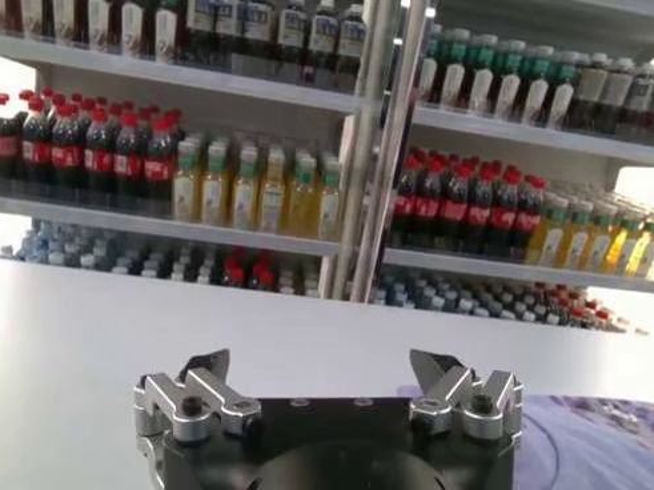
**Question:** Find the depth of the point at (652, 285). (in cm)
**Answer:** The point at (652, 285) sits about 130.0cm away.

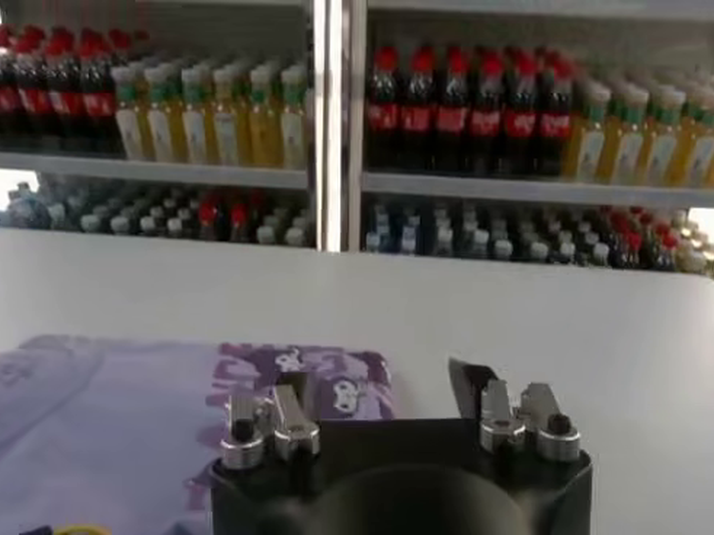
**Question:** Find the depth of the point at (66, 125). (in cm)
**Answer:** The point at (66, 125) sits about 108.0cm away.

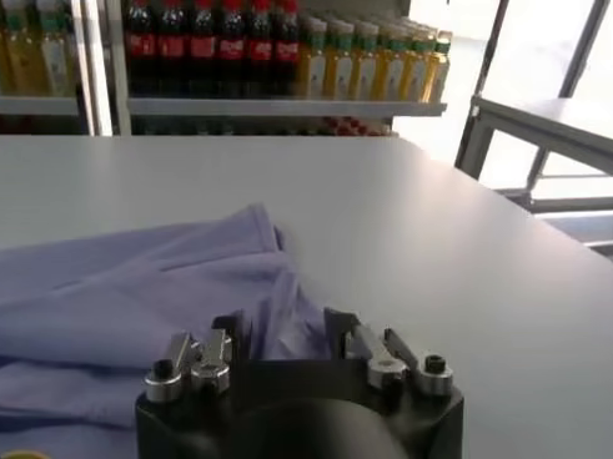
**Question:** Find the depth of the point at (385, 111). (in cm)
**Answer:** The point at (385, 111) sits about 117.3cm away.

